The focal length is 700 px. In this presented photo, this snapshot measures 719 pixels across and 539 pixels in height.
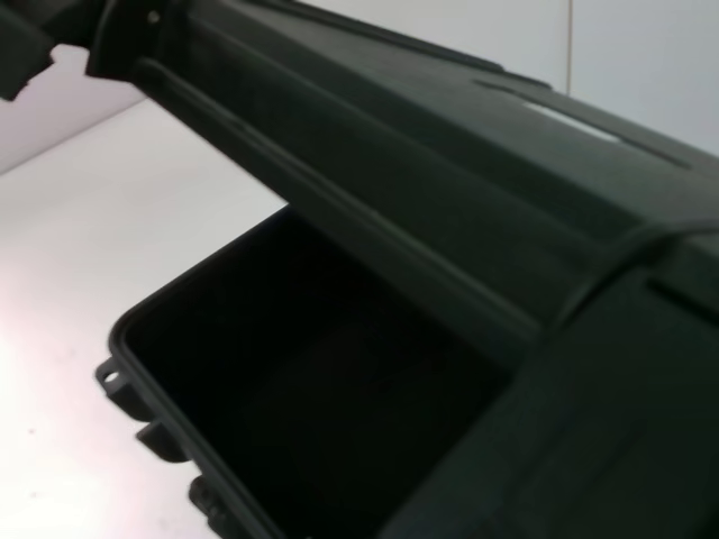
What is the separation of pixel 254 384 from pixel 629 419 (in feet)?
0.998

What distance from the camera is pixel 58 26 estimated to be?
16.3cm

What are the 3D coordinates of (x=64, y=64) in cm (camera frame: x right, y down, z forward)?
(-24.0, -17.2, 61.1)

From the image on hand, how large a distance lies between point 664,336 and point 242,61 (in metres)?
0.108

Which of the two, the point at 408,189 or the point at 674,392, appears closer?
the point at 674,392

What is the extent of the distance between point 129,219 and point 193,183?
56 millimetres

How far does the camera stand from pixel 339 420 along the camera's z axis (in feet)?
1.135

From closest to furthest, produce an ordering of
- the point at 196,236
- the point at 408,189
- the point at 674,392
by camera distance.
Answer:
the point at 674,392 < the point at 408,189 < the point at 196,236

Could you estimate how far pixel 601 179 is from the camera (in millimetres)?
109

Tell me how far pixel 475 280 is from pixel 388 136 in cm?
3.3

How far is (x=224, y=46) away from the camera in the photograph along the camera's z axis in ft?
0.516

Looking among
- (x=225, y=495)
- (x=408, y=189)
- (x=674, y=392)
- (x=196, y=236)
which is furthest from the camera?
(x=196, y=236)

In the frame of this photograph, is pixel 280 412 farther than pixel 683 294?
Yes

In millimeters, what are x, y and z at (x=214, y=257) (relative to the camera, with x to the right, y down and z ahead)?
(-60, -2, 329)

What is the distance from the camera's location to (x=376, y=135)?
0.125 metres

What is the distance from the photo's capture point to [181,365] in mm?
335

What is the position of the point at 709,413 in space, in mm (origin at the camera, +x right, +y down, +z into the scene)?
(36, 15, 70)

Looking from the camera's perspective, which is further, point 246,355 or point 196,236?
point 196,236

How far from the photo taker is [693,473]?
0.220 ft

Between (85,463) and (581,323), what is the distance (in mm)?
355

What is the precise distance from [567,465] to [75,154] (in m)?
0.606

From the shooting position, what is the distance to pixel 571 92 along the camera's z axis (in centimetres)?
47.5

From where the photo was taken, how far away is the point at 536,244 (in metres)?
0.102
